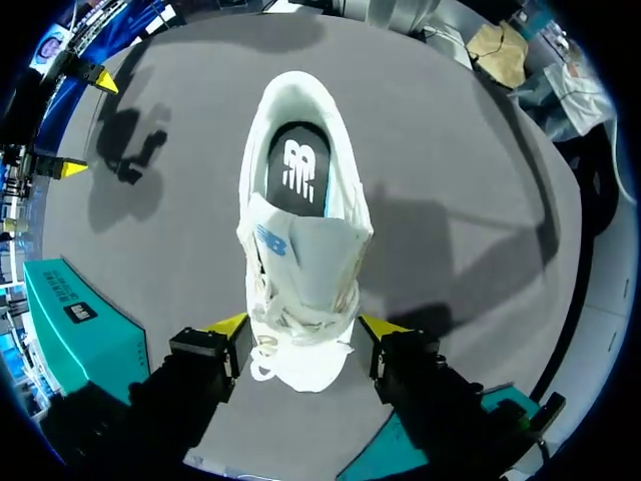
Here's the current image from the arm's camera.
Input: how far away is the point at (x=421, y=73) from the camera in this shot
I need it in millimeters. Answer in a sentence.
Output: The camera is 222 mm from the point at (x=421, y=73).
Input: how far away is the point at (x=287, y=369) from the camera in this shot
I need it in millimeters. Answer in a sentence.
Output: The camera is 160 mm from the point at (x=287, y=369).
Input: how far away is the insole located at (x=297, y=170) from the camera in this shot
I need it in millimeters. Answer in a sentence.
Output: The camera is 189 mm from the insole located at (x=297, y=170).
